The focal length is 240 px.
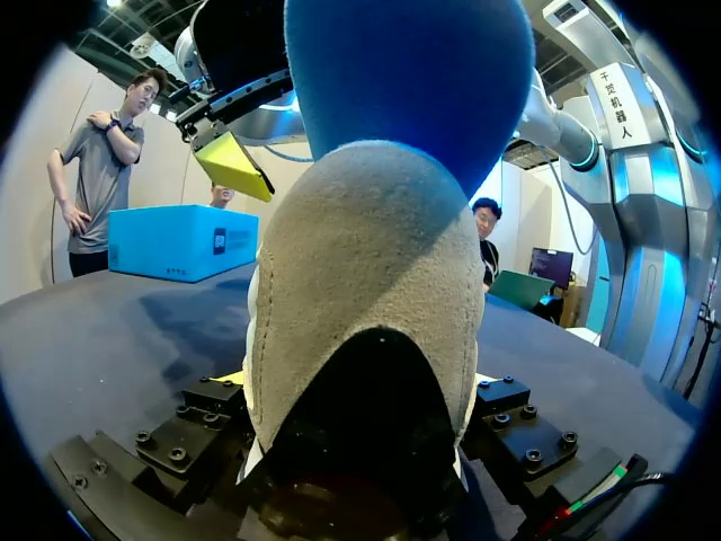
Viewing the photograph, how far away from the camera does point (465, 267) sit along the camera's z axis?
0.207 ft

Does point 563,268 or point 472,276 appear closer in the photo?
point 472,276

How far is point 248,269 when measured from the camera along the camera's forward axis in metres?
0.55

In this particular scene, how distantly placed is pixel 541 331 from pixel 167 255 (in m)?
0.65

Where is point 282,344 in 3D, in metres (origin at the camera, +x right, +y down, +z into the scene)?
(-0.020, 0.018, 0.058)

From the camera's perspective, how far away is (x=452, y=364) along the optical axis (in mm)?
60

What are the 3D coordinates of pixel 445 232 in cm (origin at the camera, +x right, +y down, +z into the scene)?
(2.4, -1.2, 6.1)

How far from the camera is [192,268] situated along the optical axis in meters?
0.35

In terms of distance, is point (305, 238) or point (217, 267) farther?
point (217, 267)

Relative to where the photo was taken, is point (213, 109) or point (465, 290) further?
point (213, 109)

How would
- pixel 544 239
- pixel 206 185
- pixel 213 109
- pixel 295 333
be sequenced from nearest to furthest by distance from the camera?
pixel 295 333, pixel 213 109, pixel 206 185, pixel 544 239

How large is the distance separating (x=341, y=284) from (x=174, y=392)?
5.59 inches

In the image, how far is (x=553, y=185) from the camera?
86.51 inches

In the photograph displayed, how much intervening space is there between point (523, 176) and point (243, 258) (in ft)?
9.37

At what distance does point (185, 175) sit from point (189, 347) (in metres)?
2.59

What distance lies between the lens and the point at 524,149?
9.638 feet

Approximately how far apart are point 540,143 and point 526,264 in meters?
2.47

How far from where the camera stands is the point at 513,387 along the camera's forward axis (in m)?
0.07

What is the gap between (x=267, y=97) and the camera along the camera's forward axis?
12.8 cm

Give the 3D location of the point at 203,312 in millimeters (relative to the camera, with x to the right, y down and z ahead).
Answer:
(-188, 45, 242)

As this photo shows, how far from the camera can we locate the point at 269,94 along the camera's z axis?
0.414 feet

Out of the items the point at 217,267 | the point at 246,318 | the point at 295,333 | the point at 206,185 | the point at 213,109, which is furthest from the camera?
the point at 206,185
